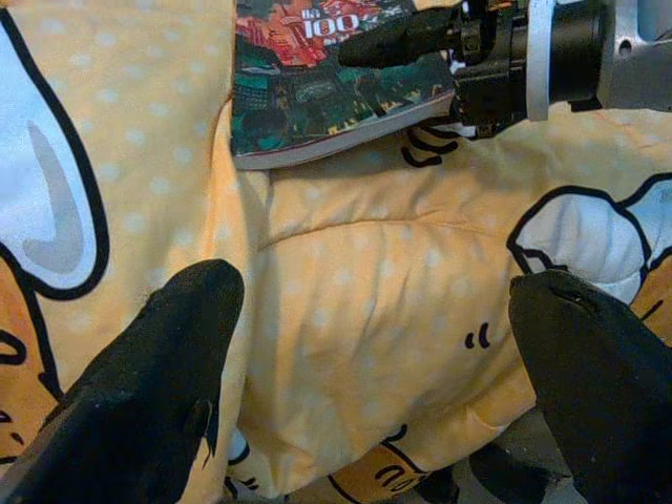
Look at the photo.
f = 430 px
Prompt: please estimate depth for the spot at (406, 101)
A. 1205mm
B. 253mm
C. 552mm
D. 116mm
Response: B

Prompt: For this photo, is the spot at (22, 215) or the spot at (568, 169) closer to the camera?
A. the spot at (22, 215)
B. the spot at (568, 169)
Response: A

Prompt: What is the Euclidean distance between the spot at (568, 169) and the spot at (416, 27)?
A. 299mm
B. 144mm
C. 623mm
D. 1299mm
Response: B

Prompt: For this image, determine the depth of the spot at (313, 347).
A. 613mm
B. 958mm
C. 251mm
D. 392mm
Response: C

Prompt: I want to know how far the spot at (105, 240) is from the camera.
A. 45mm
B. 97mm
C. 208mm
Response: C

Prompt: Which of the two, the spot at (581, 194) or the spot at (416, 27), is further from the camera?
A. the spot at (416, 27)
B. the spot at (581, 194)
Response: B

